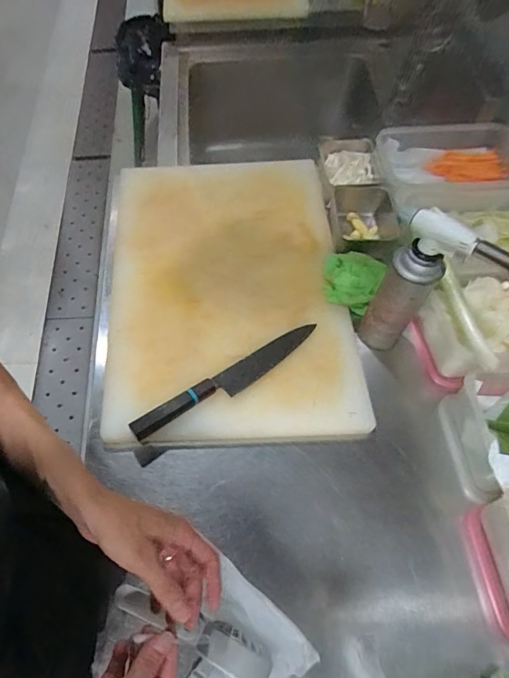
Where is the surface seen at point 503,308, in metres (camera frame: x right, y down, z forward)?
(0.363, -0.037, 0.698)

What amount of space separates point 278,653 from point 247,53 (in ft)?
4.544

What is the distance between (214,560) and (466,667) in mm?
350

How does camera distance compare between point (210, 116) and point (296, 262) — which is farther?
point (210, 116)

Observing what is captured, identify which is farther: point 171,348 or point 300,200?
point 300,200

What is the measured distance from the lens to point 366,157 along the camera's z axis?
2.943ft

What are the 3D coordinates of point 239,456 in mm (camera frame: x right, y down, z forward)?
(-24, 172, 593)

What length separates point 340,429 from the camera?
0.615 meters

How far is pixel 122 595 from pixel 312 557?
0.807 feet

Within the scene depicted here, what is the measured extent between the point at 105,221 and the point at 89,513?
1.790m

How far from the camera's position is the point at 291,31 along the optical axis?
128.3 centimetres

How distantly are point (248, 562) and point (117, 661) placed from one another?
0.683ft

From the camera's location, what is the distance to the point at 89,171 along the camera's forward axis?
2.114 metres

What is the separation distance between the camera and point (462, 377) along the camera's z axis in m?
0.673

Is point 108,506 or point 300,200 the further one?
point 300,200

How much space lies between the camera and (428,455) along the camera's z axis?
24.50 inches

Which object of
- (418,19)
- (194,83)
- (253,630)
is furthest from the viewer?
(194,83)

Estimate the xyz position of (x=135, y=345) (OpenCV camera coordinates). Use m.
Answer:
(-0.189, 0.013, 0.647)

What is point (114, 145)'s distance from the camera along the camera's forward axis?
7.120 feet

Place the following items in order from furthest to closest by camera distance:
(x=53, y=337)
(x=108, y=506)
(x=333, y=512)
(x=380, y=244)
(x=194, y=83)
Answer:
(x=53, y=337) → (x=194, y=83) → (x=380, y=244) → (x=333, y=512) → (x=108, y=506)

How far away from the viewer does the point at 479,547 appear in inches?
22.17

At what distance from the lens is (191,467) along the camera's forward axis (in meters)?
0.574

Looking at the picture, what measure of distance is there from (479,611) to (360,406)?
0.945ft
